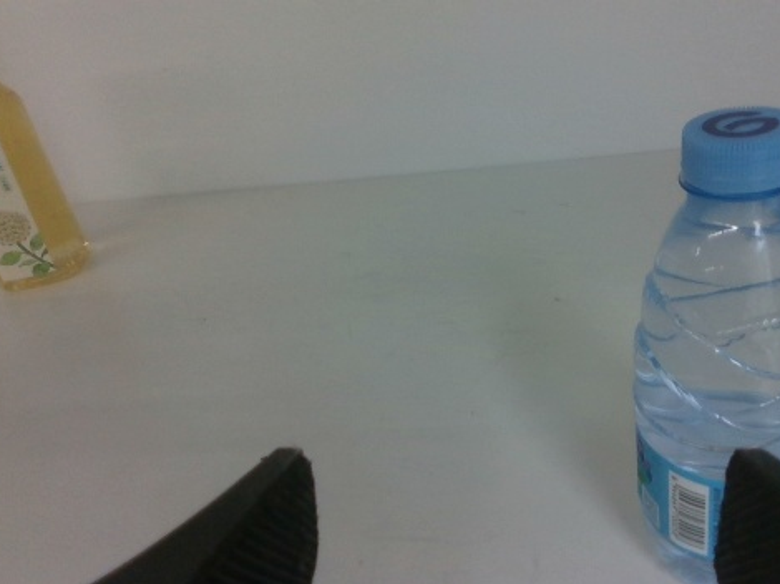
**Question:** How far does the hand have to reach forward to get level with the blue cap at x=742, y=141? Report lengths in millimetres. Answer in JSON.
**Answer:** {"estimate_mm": 88}

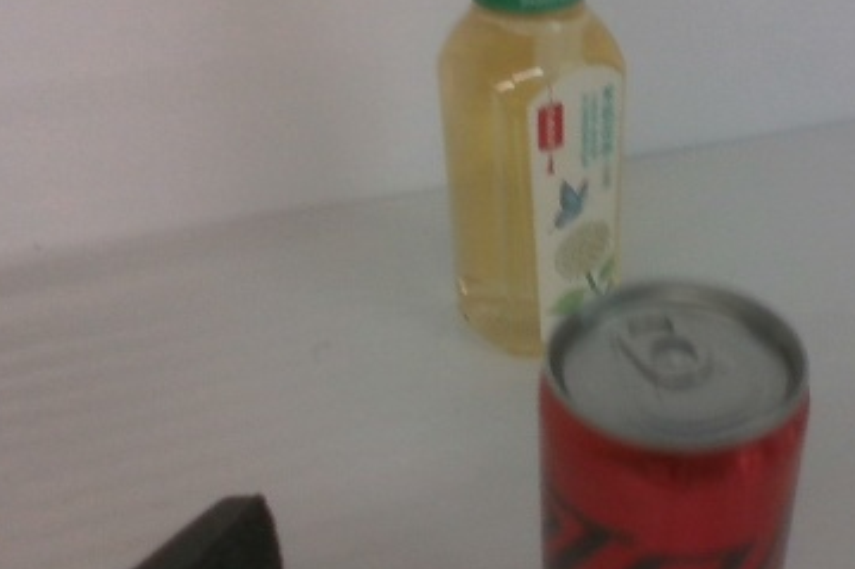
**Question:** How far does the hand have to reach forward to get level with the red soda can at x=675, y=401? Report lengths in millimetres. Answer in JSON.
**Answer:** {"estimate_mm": 94}

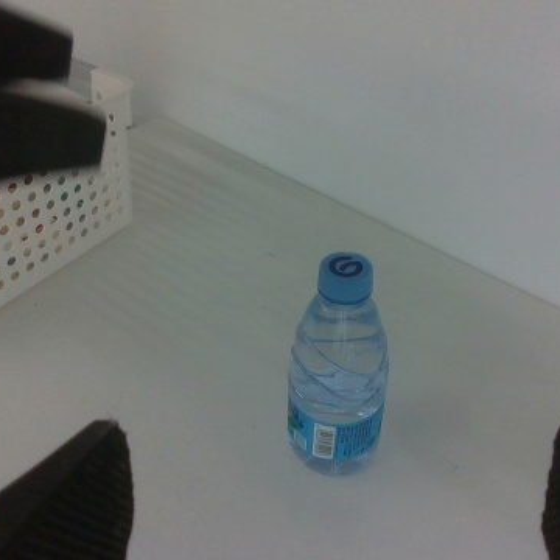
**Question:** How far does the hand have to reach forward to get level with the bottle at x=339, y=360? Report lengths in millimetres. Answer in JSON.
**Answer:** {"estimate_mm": 273}

